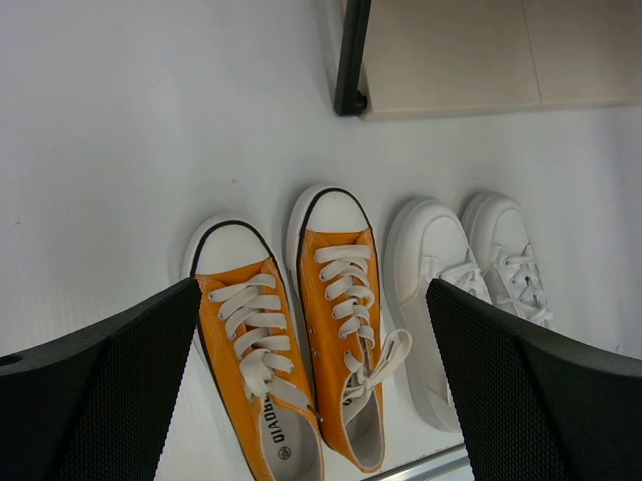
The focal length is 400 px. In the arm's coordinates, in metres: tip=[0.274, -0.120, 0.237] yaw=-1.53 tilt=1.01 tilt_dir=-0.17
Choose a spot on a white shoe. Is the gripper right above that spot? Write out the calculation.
White shoe: pixel (426, 248)
Where the gripper would land: (247, 285)
Error right in the image ≈ 0.173 m
Error up in the image ≈ 0.035 m
Image right, in the arm's axes = (cos(yaw), sin(yaw)) = (cos(-1.53), sin(-1.53)) = (0.041, -0.999)
Image up, in the arm's axes = (-sin(yaw), cos(yaw)) = (0.999, 0.041)
Move = error right × image right + error up × image up = 0.173 × (0.041, -0.999) + 0.035 × (0.999, 0.041) = (0.042, -0.171) m
Target = tip + move = (0.274, -0.120) + (0.042, -0.171) = (0.316, -0.291) m
Distance to move = √(0.042² + (-0.171)²) = 0.176 m
Lined up (within 0.02 m)? 0.176 ≥ 0.02, so no
